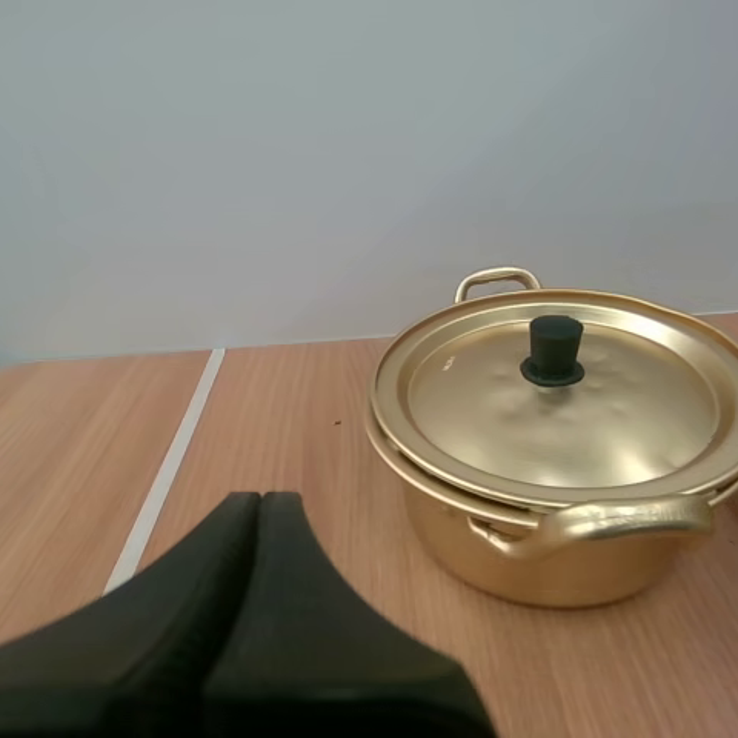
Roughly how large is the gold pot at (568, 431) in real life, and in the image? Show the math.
Actual span ≈ 14.9 cm
Opposite edges: (372, 382), (724, 499)
Span in the image = √((724 − 372)² + (499 − 382)²) = 371 px
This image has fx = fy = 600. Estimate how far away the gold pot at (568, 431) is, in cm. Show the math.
Distance from the camera = focal length × actual span ÷ span in the image = 600 × 14.9 ÷ 371 = 24.1 cm
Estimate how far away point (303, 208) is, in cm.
43.7
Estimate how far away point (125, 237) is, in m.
0.459
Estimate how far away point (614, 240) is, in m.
0.433
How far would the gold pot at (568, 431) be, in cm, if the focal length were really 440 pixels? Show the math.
Distance from the camera = focal length × actual span ÷ span in the image = 440 × 14.9 ÷ 371 = 17.7 cm
